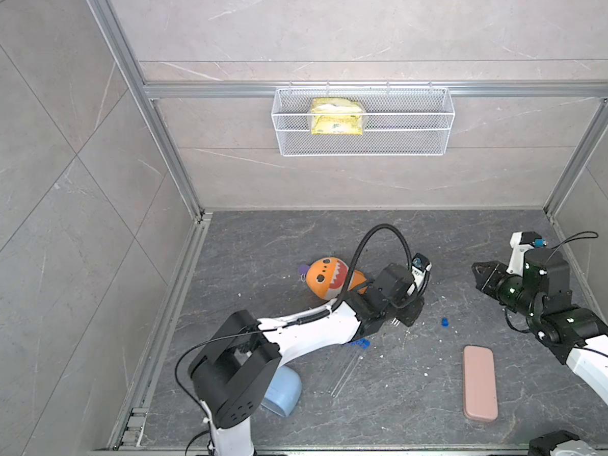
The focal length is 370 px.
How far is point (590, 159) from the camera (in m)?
1.08
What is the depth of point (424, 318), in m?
0.98
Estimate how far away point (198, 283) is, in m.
1.06
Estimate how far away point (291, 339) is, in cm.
51.4
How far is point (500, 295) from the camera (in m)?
0.69
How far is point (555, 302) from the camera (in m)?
0.59
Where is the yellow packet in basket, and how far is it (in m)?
(343, 119), 0.882 m
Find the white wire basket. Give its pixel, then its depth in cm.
(393, 127), 95.8 cm
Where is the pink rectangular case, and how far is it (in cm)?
(479, 404), 82.1 cm
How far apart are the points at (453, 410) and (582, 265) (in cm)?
64.0
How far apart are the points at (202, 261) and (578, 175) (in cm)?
116.4
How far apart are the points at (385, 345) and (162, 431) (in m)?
0.53
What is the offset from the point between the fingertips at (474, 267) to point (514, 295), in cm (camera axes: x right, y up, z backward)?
2.6, -4.1, 14.3
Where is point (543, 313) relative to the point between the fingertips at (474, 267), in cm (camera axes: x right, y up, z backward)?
4.2, -6.0, 21.1
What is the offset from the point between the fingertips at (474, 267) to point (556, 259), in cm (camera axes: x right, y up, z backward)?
6.0, 2.6, 21.5
